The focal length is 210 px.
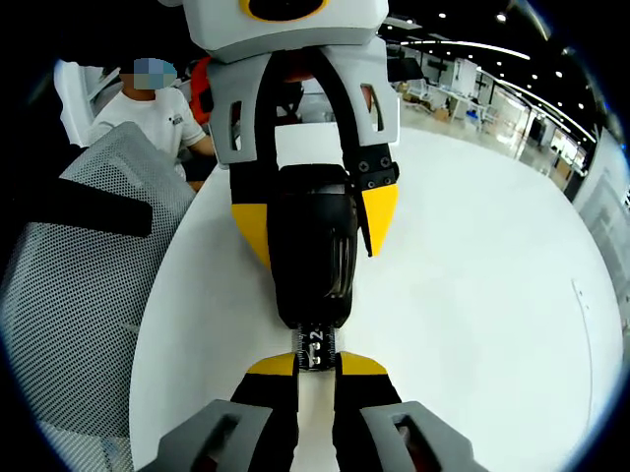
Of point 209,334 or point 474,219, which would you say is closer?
point 209,334

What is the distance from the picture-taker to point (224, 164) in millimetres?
98

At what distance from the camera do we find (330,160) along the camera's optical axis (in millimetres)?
292

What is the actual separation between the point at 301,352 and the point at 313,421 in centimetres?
5.0

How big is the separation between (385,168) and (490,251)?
17.6 centimetres

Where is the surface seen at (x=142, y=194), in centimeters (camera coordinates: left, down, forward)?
(21.2, -6.7, 18.0)

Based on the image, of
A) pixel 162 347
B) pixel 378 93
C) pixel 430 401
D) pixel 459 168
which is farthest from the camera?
pixel 459 168

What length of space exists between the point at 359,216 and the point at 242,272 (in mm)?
112

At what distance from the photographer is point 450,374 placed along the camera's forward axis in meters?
0.108

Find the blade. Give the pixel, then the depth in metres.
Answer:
[315,346], 0.118 metres

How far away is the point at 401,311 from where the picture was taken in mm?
143

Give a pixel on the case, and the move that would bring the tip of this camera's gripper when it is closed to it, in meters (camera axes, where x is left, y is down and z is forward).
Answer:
(313, 247), offset (0.006, -0.063, -0.034)

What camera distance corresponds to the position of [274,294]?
0.158 meters

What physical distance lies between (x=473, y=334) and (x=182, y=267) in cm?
27.0

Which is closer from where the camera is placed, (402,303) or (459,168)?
(402,303)

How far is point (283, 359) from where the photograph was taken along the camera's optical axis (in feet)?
0.301

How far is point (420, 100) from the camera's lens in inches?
120.15

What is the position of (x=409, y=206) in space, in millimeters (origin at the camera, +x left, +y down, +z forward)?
(-102, -47, 211)

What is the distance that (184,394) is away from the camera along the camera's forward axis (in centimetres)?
10.4
